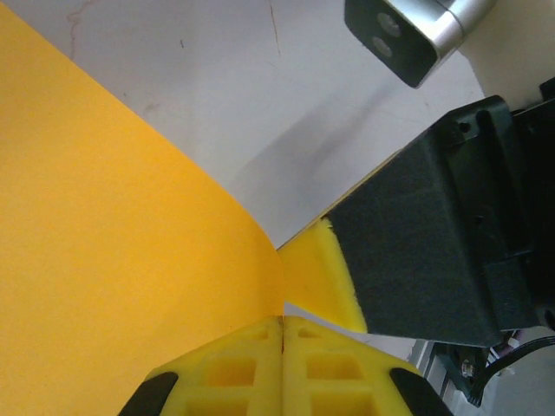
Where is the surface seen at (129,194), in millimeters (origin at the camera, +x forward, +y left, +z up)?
(129, 56, 5)

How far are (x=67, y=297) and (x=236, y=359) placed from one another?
0.074m

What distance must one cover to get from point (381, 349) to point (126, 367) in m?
0.162

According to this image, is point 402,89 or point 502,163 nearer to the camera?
point 502,163

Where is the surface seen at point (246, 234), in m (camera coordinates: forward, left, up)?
(0.162, 0.015, -0.013)

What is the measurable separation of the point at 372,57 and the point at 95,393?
0.261 metres

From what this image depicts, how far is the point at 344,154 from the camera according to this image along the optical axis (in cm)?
21.9

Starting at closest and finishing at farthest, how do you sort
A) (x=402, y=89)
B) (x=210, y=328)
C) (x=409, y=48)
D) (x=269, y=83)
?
1. (x=409, y=48)
2. (x=210, y=328)
3. (x=269, y=83)
4. (x=402, y=89)

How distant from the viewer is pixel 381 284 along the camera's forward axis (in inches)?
3.65

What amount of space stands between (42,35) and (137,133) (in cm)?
4.4

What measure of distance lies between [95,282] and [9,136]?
0.055 meters

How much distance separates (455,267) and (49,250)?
0.123 m

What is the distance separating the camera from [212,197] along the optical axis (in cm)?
15.3

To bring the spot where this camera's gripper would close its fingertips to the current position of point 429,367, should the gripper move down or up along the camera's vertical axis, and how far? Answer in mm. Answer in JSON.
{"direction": "down", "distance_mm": 87}

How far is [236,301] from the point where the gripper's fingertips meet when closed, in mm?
63

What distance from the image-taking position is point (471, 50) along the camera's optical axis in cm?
10.4

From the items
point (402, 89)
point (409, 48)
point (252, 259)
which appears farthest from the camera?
point (402, 89)

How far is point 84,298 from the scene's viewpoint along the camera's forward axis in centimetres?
11.5

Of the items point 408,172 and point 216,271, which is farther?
point 216,271

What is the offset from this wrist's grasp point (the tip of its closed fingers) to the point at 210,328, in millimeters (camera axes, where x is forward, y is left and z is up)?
(49, 30, -16)

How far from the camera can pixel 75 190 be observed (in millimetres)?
117

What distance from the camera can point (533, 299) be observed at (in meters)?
0.090

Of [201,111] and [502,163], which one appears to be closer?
[502,163]

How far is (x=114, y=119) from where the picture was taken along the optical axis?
0.423 ft

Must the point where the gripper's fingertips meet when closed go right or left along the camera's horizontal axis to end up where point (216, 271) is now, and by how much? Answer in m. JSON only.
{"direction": "left", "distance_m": 0.028}

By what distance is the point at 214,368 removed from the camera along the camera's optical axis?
0.070 m

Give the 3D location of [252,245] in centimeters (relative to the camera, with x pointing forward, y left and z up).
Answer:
(16.4, 1.2, -1.8)
